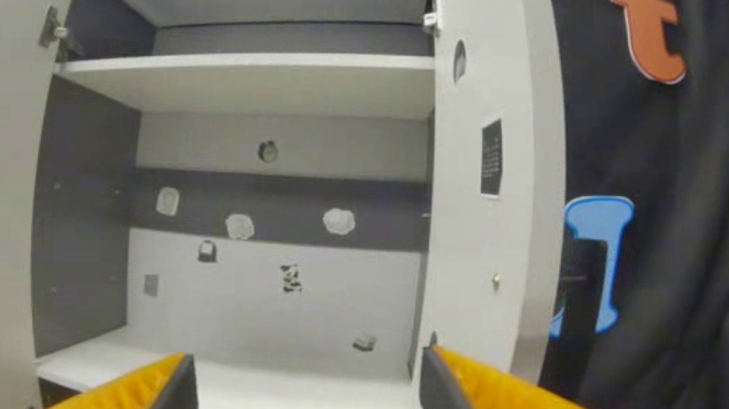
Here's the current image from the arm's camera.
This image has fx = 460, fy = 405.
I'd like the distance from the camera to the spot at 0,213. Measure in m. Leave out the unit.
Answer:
0.358
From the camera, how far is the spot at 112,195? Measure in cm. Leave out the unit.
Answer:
62.6
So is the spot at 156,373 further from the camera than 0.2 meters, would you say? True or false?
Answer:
False.
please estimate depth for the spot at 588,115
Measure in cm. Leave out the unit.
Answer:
72.5
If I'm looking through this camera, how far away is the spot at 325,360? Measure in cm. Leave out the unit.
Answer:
71.0
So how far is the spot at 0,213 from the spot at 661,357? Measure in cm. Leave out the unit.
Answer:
111.6
